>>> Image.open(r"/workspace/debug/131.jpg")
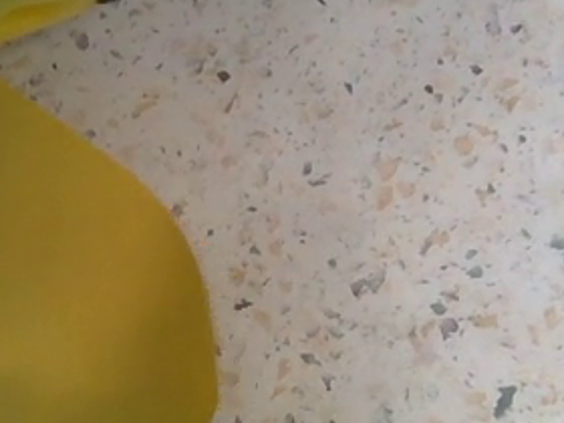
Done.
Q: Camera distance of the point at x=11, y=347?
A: 13.5 centimetres.
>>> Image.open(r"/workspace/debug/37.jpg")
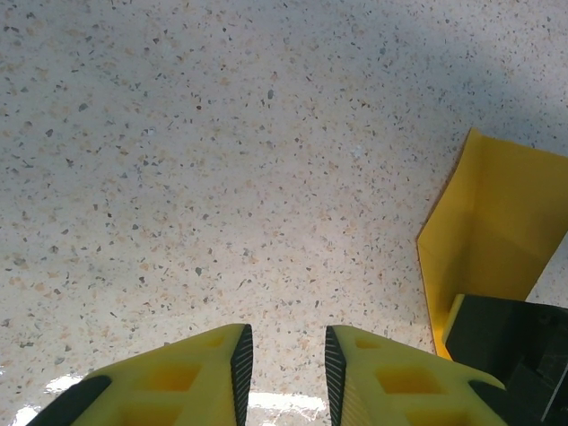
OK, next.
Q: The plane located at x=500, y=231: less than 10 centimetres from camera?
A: No.
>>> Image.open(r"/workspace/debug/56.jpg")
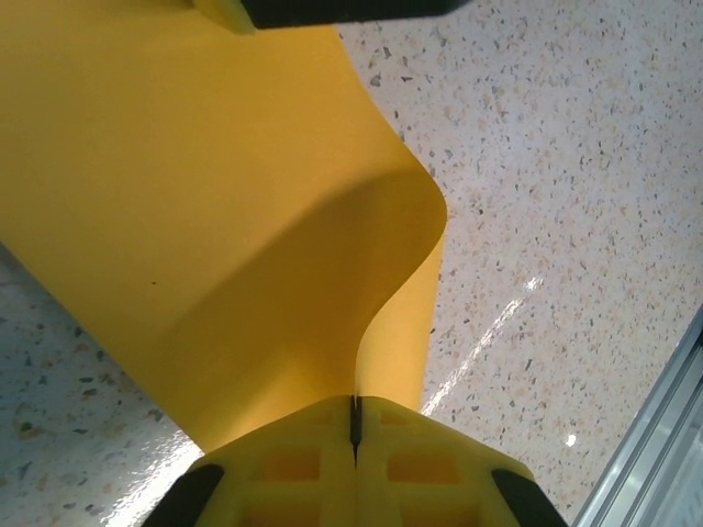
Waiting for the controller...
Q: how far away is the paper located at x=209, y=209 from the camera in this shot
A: 10.6 centimetres.
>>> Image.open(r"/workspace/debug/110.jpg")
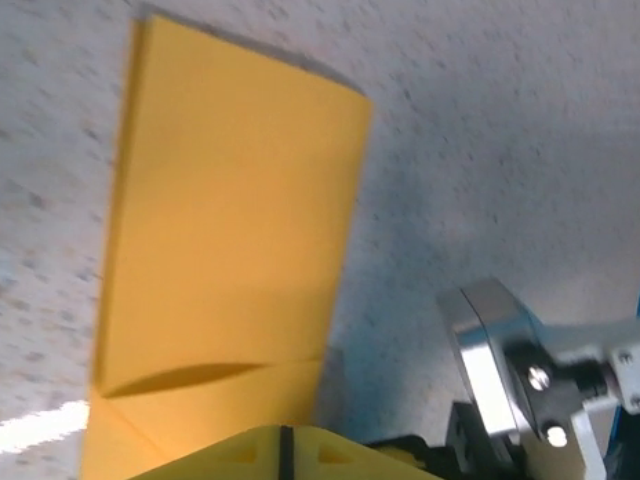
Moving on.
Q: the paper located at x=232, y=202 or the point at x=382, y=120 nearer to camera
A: The paper located at x=232, y=202.
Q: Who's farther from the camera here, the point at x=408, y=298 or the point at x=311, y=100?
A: The point at x=408, y=298.
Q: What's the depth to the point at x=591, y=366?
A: 15.4 centimetres.
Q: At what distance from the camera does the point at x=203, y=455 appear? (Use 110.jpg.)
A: 7.6 centimetres.
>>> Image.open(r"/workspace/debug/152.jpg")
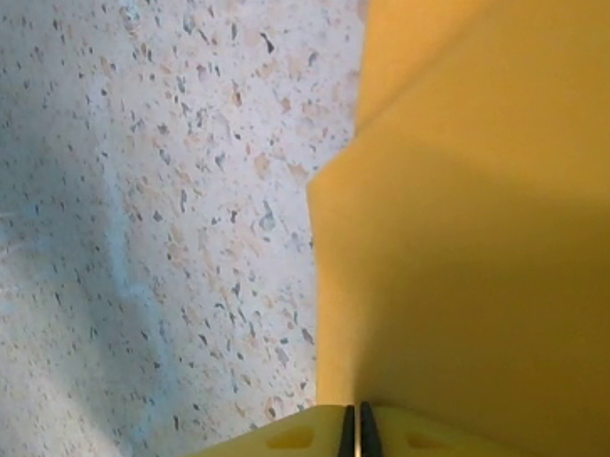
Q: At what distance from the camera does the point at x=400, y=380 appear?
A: 8.8 centimetres.
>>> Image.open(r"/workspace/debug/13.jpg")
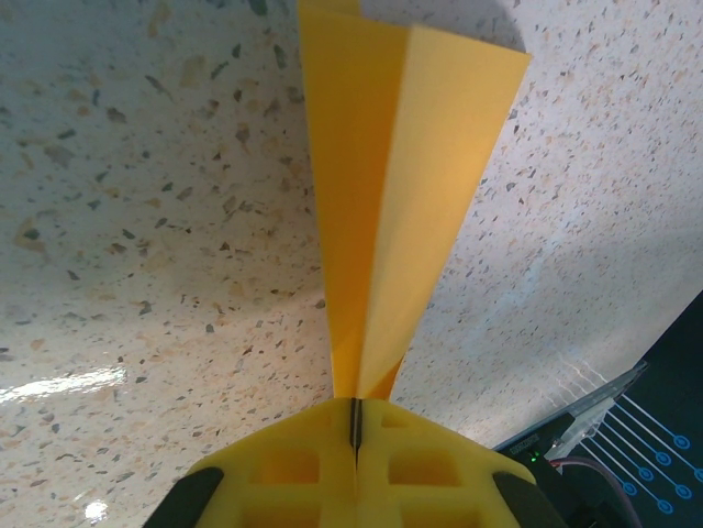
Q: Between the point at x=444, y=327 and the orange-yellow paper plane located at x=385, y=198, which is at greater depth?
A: The point at x=444, y=327.
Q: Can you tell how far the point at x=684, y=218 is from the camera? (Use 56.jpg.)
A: 24.8 centimetres.
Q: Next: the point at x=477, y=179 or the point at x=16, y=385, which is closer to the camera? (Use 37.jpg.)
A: The point at x=16, y=385.
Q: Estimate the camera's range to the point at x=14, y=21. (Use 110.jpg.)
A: 11.2 centimetres.
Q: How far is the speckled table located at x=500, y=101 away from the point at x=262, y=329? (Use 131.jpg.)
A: 5.6 centimetres.
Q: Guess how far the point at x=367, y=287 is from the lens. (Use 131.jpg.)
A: 14.0 centimetres.
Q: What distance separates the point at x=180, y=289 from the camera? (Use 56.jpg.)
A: 10.4 centimetres.
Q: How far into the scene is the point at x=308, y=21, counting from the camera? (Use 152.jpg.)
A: 8.5 centimetres.
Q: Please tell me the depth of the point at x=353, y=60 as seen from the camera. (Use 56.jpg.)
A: 12.4 centimetres.
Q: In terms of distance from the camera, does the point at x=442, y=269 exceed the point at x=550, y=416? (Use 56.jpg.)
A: No.
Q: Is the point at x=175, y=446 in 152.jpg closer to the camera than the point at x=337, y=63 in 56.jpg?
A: No.
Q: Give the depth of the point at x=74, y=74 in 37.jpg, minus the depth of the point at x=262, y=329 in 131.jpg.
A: 2.4 centimetres.
